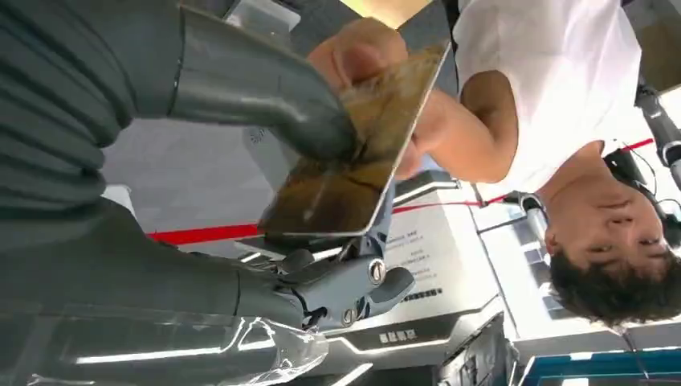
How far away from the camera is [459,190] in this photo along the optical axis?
18.169 feet

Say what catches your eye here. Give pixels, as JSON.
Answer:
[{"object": "card", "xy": [387, 129]}]

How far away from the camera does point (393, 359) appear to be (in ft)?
17.62

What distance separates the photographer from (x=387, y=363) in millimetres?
5396

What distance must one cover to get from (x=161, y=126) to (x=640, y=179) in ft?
7.92

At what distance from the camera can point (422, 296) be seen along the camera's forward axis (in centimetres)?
528.1

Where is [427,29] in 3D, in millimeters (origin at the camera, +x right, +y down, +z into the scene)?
(482, -921, 1917)

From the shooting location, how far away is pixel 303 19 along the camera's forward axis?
1.57 m

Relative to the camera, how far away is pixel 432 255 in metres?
5.29

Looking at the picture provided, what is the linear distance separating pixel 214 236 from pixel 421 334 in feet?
15.47

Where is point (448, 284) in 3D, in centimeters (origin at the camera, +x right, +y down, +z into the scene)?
(158.5, 130.5, 509.9)

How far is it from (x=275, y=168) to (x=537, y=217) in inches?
52.47

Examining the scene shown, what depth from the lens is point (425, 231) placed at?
5.40m

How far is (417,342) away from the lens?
17.191 ft
